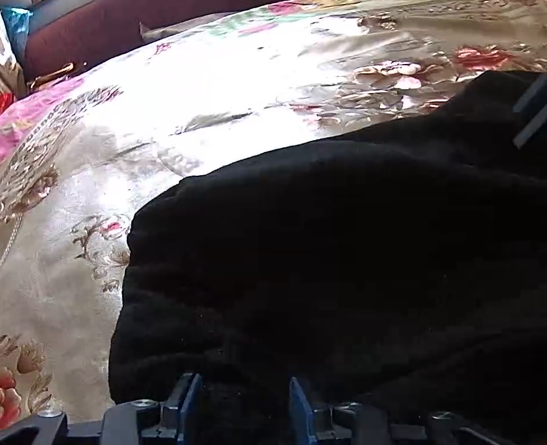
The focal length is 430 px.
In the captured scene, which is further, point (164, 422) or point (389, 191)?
point (389, 191)

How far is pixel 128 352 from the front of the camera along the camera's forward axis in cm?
17.1

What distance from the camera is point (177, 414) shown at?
0.096 metres

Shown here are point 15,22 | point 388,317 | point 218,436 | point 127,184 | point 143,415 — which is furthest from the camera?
point 15,22

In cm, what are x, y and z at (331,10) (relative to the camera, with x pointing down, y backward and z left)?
(-50.5, -93.0, -14.1)

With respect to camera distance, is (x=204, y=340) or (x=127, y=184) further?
(x=127, y=184)

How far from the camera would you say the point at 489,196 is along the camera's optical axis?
0.603 feet

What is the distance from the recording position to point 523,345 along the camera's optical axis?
0.414 ft

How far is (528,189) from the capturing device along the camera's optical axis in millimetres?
178

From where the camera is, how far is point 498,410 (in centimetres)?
12.2

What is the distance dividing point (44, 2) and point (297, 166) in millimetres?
2385

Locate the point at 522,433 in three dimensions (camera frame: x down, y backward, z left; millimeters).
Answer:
(69, -119, -89)

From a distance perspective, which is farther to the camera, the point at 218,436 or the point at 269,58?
the point at 269,58

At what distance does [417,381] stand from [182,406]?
0.269ft

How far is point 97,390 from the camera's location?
203 mm

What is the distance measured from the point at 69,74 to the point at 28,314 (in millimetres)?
1860

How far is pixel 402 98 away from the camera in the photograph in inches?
15.93

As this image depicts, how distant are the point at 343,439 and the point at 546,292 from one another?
0.114m

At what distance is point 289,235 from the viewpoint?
21.1 cm

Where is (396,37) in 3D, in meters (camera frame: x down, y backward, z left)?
(-0.290, -0.609, -0.191)

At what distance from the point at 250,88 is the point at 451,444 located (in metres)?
0.496

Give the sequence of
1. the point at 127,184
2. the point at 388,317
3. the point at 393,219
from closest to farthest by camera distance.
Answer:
1. the point at 388,317
2. the point at 393,219
3. the point at 127,184

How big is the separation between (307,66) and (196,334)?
18.87 inches
